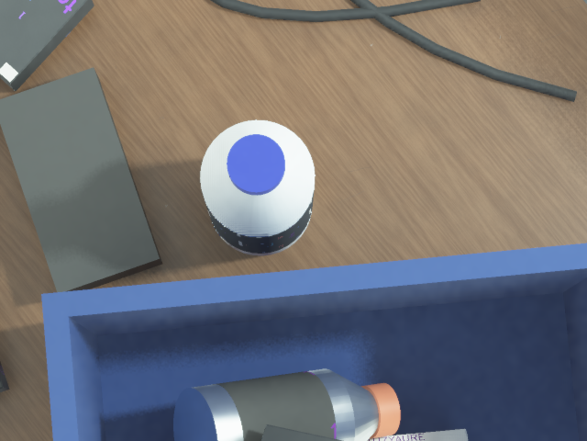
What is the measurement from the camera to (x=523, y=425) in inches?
49.78

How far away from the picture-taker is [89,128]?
1.253 meters

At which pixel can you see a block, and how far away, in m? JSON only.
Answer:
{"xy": [78, 183], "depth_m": 1.250}

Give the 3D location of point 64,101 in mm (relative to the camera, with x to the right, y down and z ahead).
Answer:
(-132, -69, 1255)

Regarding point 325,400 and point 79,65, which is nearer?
point 325,400

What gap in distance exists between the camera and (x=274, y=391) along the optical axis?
46.31 inches

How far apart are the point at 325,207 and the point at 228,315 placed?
113 mm

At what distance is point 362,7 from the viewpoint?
1.290 meters

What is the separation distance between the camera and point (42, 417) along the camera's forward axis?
1267mm

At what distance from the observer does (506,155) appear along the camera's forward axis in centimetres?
128.5

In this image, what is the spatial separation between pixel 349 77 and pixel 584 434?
0.251 meters

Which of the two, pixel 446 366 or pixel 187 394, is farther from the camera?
pixel 446 366

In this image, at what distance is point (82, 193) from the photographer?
1249 millimetres

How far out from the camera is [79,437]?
110.2cm

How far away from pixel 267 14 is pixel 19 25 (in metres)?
0.146

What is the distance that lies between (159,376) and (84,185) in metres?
0.120

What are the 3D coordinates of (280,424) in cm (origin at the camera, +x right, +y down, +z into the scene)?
(-0.7, 11.0, 116.7)

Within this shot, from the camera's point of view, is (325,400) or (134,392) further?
(134,392)
